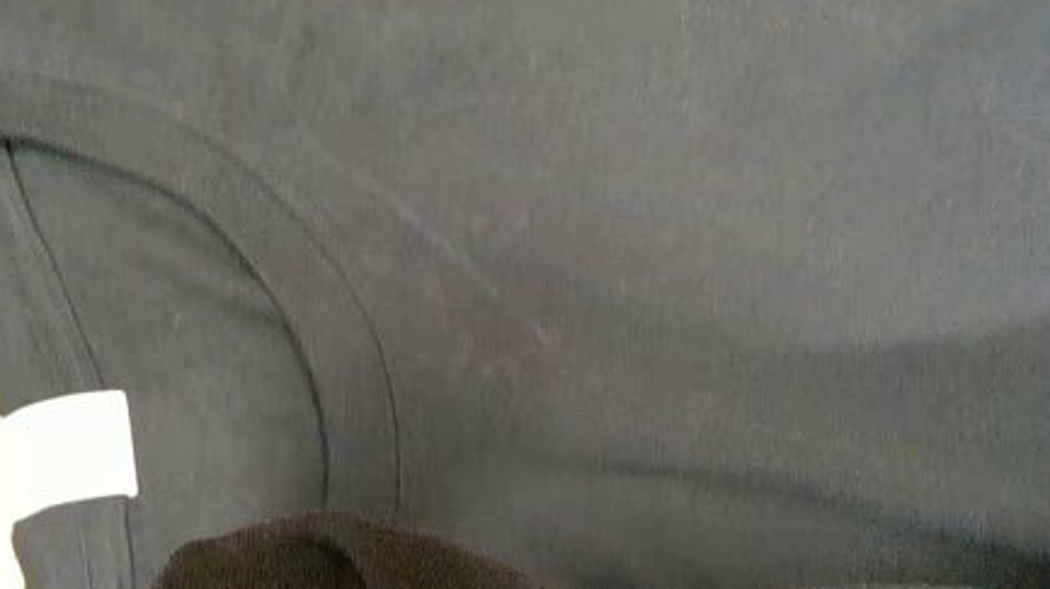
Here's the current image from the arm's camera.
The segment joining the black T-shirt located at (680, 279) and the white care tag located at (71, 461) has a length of 17.4 centimetres.
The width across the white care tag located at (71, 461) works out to 3.4 centimetres.
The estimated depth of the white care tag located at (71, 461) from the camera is 21.1 centimetres.
